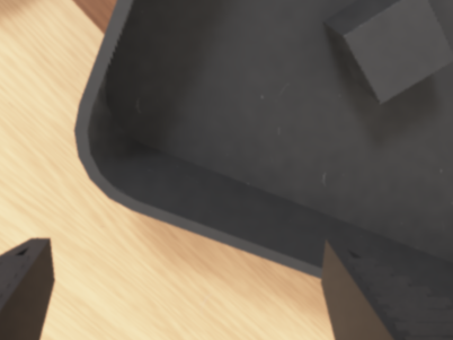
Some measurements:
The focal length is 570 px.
Lateral offset, tool tip to the bin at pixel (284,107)?
A: 5.3 cm left
B: 5.3 cm right
B
tool tip to the spot at pixel (351,191), distance please
A: 10.5 cm
B: 48.5 cm
C: 22.6 cm
C
Going 27 cm along the direction the fingers point: short of the bin still?
A: No
B: Yes
A
